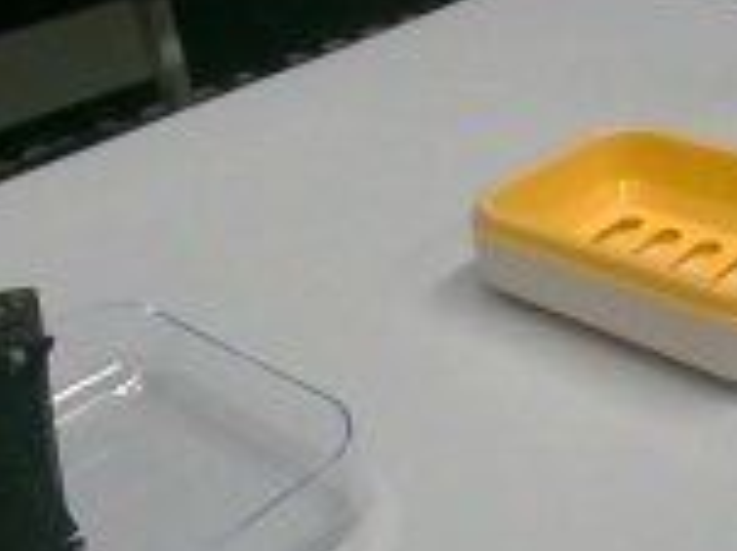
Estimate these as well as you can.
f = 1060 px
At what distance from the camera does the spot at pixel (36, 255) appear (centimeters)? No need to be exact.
47
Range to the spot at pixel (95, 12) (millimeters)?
1974
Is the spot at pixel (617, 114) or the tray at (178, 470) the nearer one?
tray at (178, 470)
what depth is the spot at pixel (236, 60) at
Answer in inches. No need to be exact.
86
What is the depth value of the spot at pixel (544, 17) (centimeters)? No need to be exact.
67
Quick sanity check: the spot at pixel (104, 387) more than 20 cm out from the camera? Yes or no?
yes
